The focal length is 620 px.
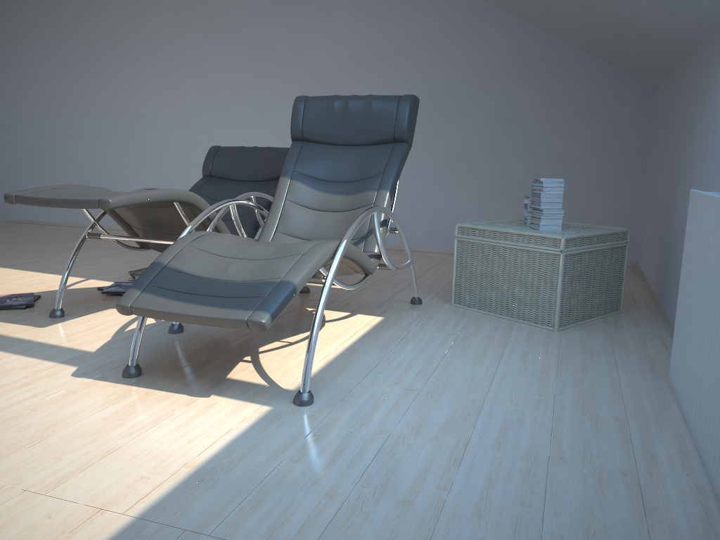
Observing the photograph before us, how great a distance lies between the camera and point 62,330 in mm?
3151

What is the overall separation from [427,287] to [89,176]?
4710 millimetres

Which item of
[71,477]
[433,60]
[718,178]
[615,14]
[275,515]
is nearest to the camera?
[275,515]

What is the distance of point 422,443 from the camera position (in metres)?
1.99

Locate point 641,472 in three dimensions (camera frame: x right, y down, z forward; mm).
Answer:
(831, 596, 1840)

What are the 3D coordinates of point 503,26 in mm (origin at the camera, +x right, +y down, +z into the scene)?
(1255, -2137, 5469)

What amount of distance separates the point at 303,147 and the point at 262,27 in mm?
3120

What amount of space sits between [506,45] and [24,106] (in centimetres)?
554

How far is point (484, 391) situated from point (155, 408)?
48.8 inches

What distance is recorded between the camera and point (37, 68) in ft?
23.5

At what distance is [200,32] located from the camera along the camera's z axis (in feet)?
21.1

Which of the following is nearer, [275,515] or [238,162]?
[275,515]

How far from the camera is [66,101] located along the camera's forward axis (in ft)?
23.4

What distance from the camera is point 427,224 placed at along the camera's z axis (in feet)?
19.6

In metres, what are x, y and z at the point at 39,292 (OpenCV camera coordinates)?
(-2.03, 0.14, 3.96)

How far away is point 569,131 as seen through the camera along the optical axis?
5.43 m

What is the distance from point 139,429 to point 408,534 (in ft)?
3.28

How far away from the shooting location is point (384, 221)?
3242mm

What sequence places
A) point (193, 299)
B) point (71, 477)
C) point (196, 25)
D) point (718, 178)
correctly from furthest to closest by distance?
point (196, 25) → point (718, 178) → point (193, 299) → point (71, 477)

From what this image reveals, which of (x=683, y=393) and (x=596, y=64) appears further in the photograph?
(x=596, y=64)

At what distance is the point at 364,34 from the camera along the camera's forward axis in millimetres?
5880

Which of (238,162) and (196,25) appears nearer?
(238,162)

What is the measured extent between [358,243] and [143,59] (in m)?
4.71
